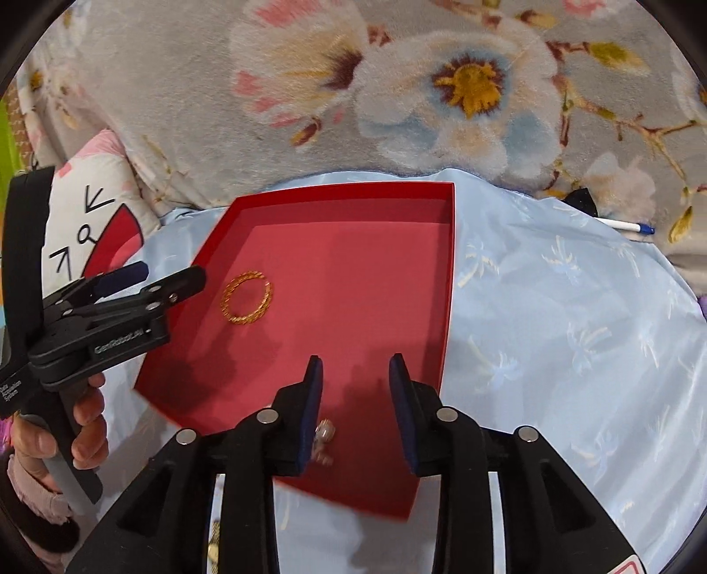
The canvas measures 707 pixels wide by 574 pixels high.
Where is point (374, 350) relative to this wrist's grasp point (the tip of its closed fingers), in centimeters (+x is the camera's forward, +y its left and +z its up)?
(7.1, -1.3, -0.4)

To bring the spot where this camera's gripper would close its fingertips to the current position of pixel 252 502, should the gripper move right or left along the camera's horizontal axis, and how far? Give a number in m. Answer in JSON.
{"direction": "left", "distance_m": 0.024}

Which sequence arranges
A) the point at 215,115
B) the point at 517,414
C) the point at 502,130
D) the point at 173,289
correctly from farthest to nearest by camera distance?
1. the point at 215,115
2. the point at 502,130
3. the point at 517,414
4. the point at 173,289

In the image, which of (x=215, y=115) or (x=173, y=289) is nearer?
(x=173, y=289)

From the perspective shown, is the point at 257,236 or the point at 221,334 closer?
the point at 221,334

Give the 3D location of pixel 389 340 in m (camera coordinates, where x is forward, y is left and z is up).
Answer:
(0.202, -0.025, -0.033)

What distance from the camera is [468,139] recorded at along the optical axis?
239 mm

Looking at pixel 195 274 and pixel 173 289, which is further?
pixel 195 274

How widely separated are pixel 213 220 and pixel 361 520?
440mm

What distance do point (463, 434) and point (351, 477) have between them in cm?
12.3

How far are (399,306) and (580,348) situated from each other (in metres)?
0.157

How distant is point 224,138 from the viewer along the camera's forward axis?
0.307m

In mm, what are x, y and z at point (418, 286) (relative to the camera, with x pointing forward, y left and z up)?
(219, -51, 8)

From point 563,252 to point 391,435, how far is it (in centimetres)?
21.7

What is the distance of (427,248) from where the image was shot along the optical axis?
23.7 cm

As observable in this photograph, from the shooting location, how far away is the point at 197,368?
0.750ft

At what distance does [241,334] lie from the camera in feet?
0.780

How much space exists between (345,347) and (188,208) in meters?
0.465

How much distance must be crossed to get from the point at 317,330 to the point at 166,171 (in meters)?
0.441

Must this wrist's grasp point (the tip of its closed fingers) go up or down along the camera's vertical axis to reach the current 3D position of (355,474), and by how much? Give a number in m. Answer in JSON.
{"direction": "down", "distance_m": 0.082}

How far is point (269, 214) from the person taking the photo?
299 mm

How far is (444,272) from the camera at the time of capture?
0.220m

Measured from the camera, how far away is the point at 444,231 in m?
0.242

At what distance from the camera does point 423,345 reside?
0.633 feet

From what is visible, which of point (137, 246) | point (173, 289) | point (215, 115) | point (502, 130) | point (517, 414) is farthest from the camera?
point (137, 246)

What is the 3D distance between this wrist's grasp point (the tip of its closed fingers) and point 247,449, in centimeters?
7.4

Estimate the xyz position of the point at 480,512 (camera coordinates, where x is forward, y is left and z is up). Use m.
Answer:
(0.041, -0.027, -0.047)
